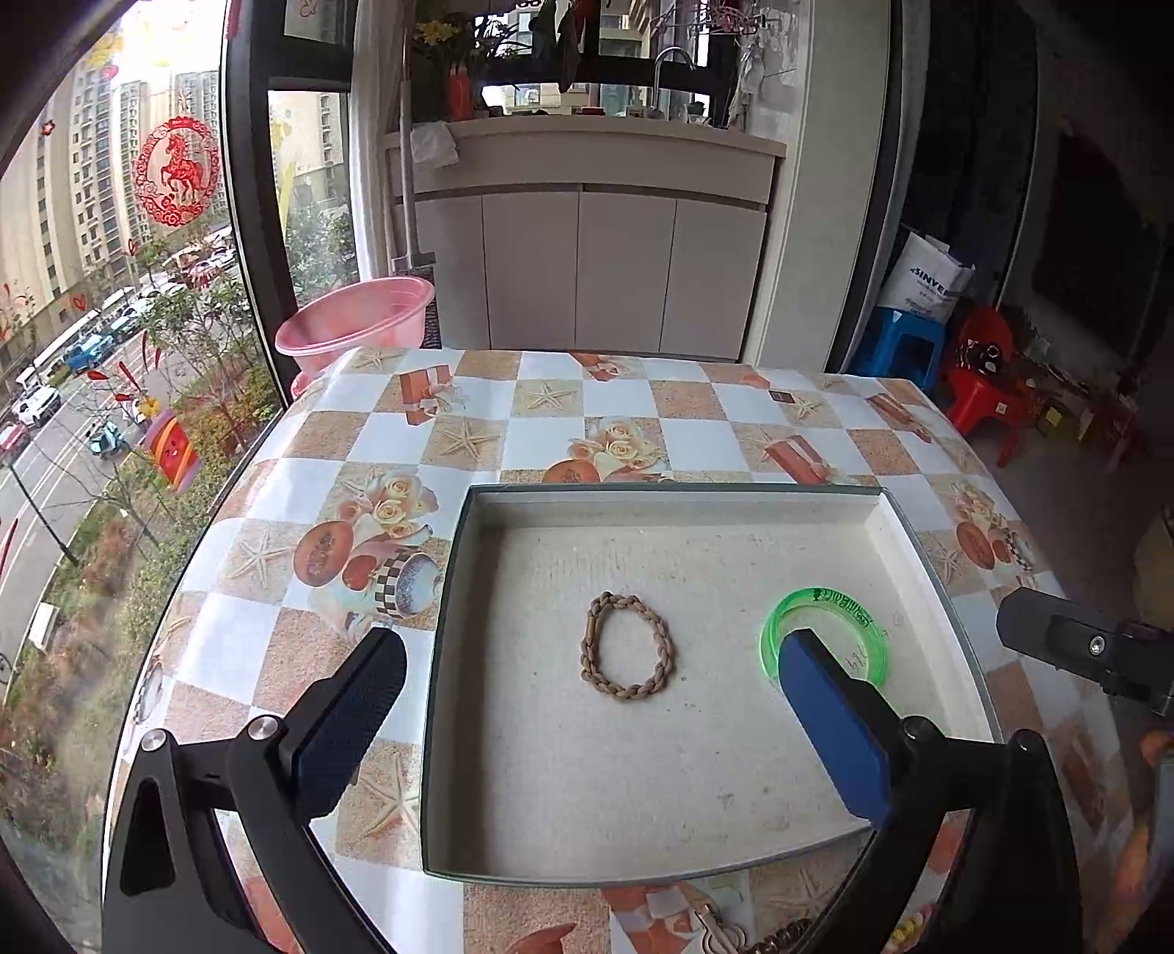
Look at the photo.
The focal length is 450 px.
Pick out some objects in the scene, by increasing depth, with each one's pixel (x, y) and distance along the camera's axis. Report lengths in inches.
- white shallow box: [533, 774]; 7.0 in
- brown braided bracelet: [590, 673]; 8.4 in
- green plastic bracelet: [872, 641]; 8.5 in
- white cloth: [434, 145]; 36.2 in
- pink plastic basin: [388, 312]; 38.8 in
- white plastic bag: [925, 281]; 42.4 in
- blue plastic stool: [883, 351]; 51.6 in

